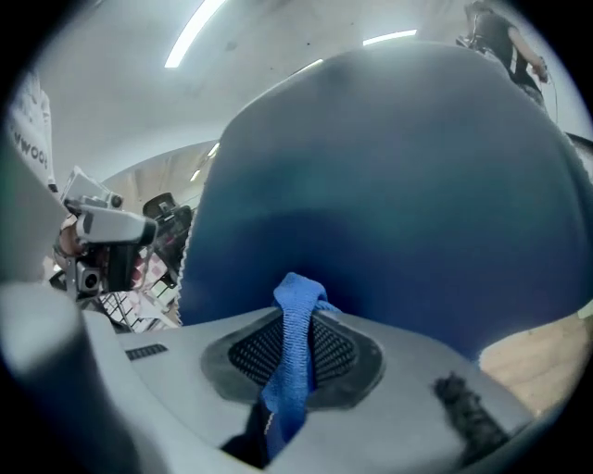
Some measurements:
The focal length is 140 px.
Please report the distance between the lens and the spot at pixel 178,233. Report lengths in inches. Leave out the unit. 41.8
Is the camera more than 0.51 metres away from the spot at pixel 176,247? yes
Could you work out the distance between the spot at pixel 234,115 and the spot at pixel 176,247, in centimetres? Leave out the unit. 383.9
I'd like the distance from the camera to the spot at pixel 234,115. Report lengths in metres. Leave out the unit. 2.802
